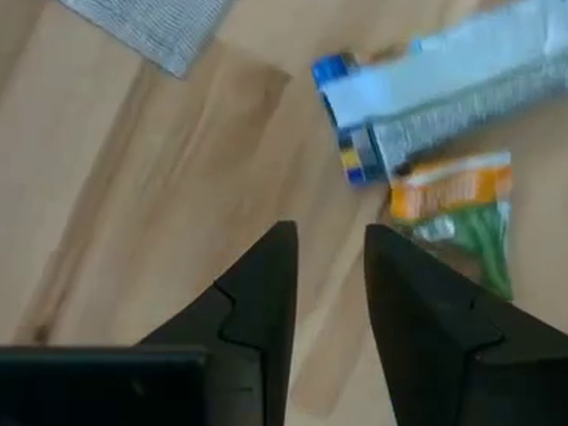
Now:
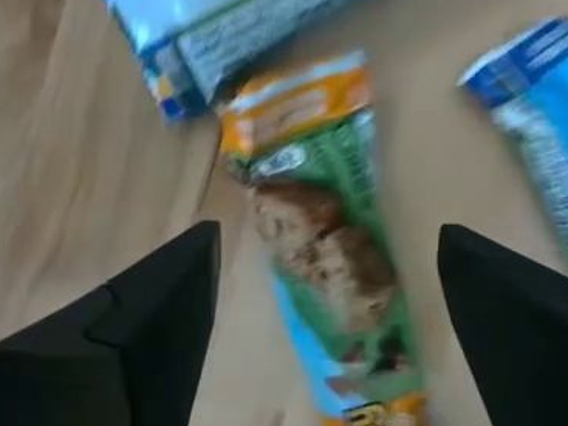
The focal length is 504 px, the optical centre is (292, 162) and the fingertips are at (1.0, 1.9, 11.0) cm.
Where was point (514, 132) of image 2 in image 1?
out of view
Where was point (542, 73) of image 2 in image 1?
out of view
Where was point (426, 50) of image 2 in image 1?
[559, 159]
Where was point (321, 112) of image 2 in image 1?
[472, 196]
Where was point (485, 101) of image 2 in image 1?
out of view
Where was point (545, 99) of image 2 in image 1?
out of view
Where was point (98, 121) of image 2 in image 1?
[295, 177]
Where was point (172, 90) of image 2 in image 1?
[359, 162]
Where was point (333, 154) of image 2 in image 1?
[481, 231]
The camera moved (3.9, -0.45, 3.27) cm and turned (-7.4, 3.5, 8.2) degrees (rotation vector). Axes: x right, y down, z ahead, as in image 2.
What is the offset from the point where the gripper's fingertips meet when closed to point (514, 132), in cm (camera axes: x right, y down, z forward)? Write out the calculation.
Same point in image 1: out of view, so can't triangulate
Depth ≈ 13.5 cm
Right of the camera = (x - centre x) · depth / focal length = (514 - 292) · 13.5 / 504 = 5.9 cm
Down from the camera = (y - centre y) · depth / focal length = (132 - 162) · 13.5 / 504 = -0.8 cm
Offset = (right, down, depth) - fingertips = (5.9, -0.8, 13.5) - (1.0, 1.9, 11.0) = (4.9, -2.7, 2.5) cm
Between the fingers? no
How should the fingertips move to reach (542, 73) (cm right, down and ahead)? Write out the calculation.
Same point in image 1: out of view, so can't triangulate
Depth ≈ 13.0 cm
Right of the camera = (x - centre x) · depth / focal length = (542 - 292) · 13.0 / 504 = 6.4 cm
Down from the camera = (y - centre y) · depth / focal length = (73 - 162) · 13.0 / 504 = -2.3 cm
Offset = (right, down, depth) - fingertips = (6.4, -2.3, 13.0) - (1.0, 1.9, 11.0) = (5.4, -4.2, 2.0) cm
Between the fingers? no
